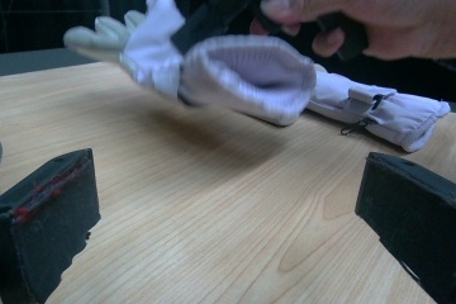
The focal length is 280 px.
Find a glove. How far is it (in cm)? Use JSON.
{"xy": [398, 115], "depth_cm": 27.6}
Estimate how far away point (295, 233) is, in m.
0.175
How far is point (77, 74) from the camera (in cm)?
44.6
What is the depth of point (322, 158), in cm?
25.6
